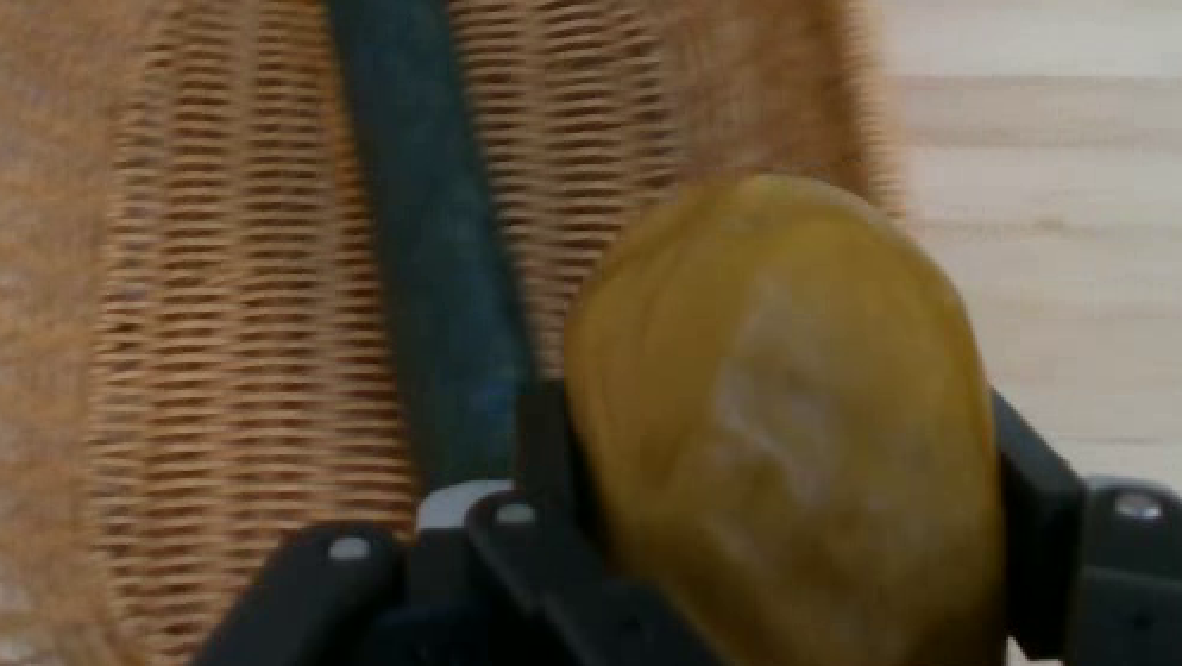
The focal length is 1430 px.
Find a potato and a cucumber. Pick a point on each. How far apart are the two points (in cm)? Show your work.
Potato: at (786, 419), depth ≈ 14.4 cm
Cucumber: at (405, 110), depth ≈ 37.5 cm
Offset in the image plane ≈ 6.9 cm
Depth offset = 37.5 - 14.4 = 23.1 cm
Distance = sqrt(offset in the image plane^2 + depth offset^2) = sqrt(6.9^2 + 23.1^2) = 24.1 cm
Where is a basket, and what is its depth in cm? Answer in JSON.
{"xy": [36, 346], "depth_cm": 38.8}
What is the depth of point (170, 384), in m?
0.397
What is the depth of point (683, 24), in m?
0.430
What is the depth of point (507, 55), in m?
0.435
